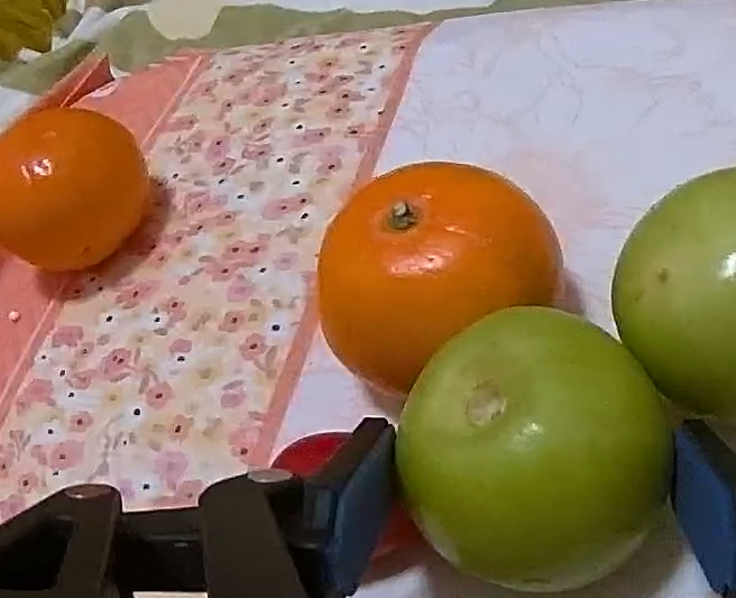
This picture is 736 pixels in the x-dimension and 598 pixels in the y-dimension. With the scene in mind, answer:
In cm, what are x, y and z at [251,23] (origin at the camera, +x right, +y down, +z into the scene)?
(-11.8, -26.2, 77.7)

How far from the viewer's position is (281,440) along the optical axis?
0.217m

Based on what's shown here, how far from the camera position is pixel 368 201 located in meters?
0.195

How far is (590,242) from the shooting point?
21.9 cm

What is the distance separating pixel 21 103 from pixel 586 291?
0.831 meters

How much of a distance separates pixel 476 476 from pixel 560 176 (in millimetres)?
137

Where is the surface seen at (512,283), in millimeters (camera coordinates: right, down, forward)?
(31, -3, 178)

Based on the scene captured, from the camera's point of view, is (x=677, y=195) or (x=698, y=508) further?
(x=677, y=195)

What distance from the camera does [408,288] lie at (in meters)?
0.181

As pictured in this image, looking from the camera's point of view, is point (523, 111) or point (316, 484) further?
point (523, 111)

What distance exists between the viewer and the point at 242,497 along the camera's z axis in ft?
0.331

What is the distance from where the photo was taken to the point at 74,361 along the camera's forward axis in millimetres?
269

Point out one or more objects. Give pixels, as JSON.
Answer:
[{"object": "partly hidden small red tomato", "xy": [307, 452]}]

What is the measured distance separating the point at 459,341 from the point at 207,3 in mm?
773

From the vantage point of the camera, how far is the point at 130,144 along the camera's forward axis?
0.288 m

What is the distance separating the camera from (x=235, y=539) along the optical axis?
9.0cm

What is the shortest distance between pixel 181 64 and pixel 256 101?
68 millimetres

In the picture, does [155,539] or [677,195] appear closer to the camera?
[155,539]
